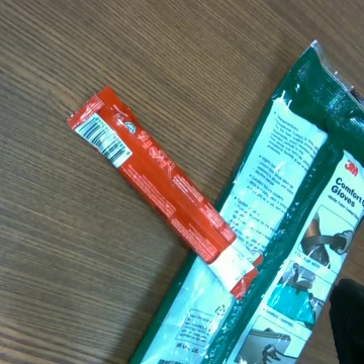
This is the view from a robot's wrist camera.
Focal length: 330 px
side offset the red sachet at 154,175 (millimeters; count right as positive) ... -5
